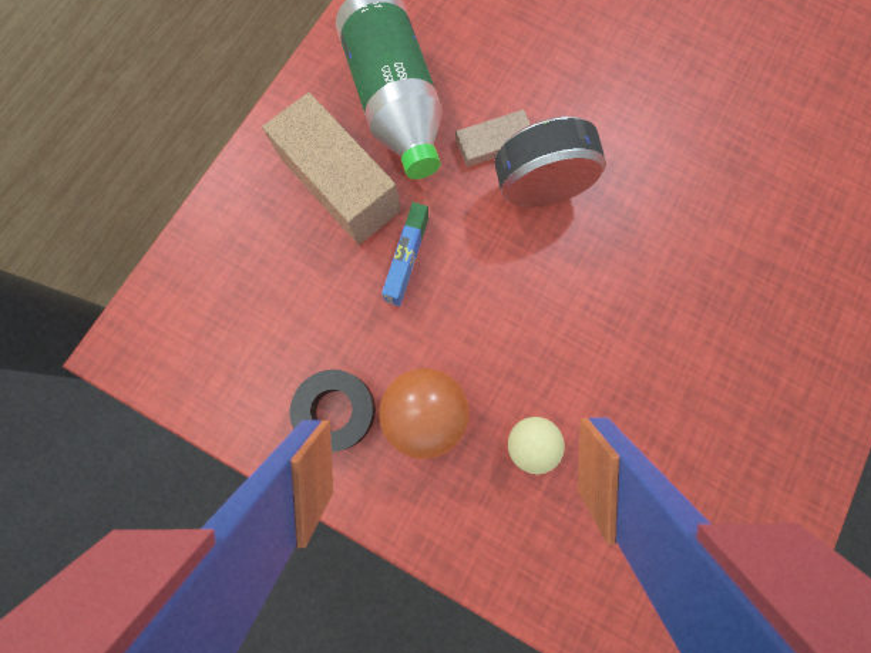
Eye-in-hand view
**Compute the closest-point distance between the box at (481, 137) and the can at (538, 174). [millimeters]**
21 mm

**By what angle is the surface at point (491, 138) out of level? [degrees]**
0 deg

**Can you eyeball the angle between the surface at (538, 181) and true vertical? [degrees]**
0 deg

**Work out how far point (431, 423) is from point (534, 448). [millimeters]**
80 mm

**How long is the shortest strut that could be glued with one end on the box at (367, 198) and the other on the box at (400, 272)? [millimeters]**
12 mm

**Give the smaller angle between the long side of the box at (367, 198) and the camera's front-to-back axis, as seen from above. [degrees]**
39 deg

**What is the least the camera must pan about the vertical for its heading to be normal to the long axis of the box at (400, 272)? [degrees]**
73 deg

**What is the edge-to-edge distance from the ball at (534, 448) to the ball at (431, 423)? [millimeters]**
35 mm

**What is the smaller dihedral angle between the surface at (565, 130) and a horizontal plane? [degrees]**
5 deg

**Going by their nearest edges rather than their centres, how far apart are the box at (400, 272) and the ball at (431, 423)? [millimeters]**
59 mm

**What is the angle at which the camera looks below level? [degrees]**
78 deg

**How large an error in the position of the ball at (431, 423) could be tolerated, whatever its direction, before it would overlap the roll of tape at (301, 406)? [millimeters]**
10 mm

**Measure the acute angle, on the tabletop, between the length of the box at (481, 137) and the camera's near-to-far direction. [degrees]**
72 deg

